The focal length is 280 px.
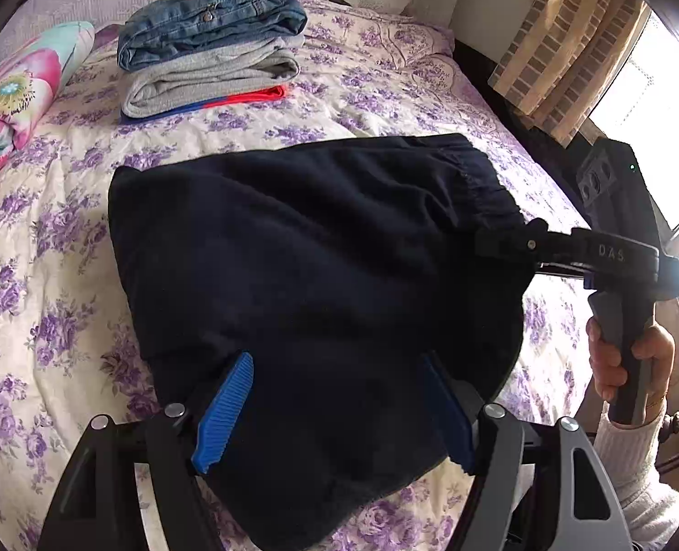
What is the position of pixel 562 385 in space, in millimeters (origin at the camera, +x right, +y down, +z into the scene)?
(241, 115, 213)

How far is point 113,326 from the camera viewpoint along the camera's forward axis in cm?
13.2

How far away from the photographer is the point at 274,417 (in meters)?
0.107

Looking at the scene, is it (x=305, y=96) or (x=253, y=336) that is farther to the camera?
(x=305, y=96)

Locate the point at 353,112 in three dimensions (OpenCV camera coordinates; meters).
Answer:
(0.021, -0.232, 0.351)

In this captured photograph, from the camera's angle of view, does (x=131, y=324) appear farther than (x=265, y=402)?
Yes

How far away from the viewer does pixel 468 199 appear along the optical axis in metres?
0.183

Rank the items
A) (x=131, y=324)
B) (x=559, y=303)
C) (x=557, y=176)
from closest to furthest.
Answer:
(x=131, y=324) → (x=559, y=303) → (x=557, y=176)

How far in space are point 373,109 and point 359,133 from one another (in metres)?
0.098

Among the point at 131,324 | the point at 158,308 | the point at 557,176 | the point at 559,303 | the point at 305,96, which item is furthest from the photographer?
the point at 557,176

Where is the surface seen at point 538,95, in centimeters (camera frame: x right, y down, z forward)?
(52.7, -47.9, 48.0)

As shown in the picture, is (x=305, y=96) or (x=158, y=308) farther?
(x=305, y=96)

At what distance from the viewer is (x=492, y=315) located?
15.4 cm

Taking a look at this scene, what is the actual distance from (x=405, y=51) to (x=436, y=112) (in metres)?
0.295

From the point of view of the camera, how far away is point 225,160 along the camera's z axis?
14.1cm

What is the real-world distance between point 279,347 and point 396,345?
57 mm

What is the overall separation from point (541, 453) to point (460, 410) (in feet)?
0.098

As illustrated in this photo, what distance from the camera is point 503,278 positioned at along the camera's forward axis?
15.9 cm

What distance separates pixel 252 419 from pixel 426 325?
9.9cm

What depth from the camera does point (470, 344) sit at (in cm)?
14.7

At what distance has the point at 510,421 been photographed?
0.198 ft

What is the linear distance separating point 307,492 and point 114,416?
0.386 ft

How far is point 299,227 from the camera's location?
0.140 metres
